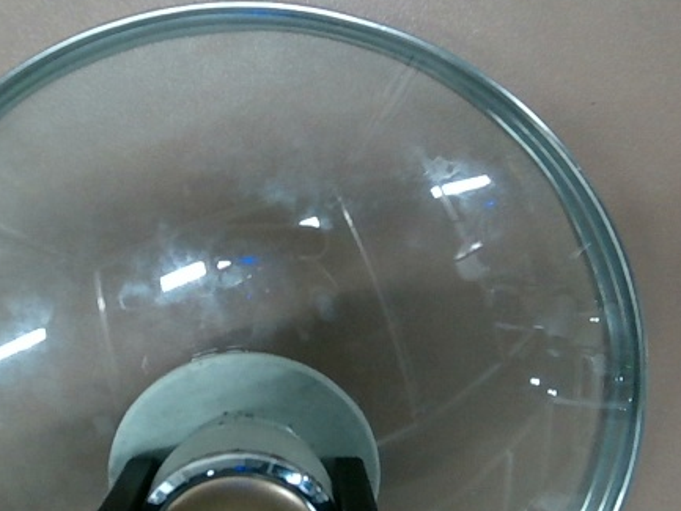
Could you estimate how far the surface at column 425, row 150 is from the camera?
(1) 17.5 cm (2) 8.6 cm
1

What's the z-distance of the surface at column 425, row 19 from the camera?
(1) 27.1 cm (2) 17.1 cm
2

Say which is more distant from the camera: the surface at column 233, row 247 or the surface at column 466, row 470.
(1) the surface at column 466, row 470 (2) the surface at column 233, row 247
1

Estimate, in the real 3D scene, the distance from the surface at column 670, row 404 to the surface at column 466, row 470.
(1) 13.9 cm (2) 27.6 cm (3) 54.8 cm (4) 7.0 cm
4

How far is the surface at column 425, row 150 away from the surface at column 576, row 24?
(1) 3.1 cm (2) 9.4 cm (3) 5.4 cm
3

How far does the camera sit from the surface at column 353, row 51?
(1) 25.3 cm (2) 16.8 cm
2

